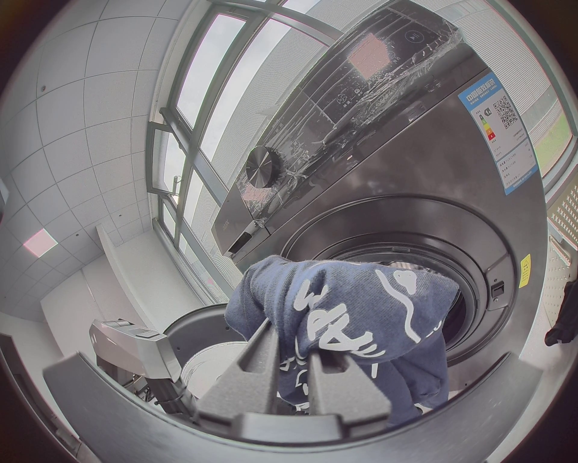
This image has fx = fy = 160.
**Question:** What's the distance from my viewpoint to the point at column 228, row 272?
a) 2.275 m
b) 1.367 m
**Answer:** a)

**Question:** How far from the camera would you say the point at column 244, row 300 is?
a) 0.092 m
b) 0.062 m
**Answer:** a)

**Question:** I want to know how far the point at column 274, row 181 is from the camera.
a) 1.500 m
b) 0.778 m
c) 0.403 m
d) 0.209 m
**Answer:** d)

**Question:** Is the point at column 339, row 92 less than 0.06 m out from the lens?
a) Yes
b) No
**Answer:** b)

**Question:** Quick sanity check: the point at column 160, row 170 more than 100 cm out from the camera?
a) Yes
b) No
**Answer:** a)

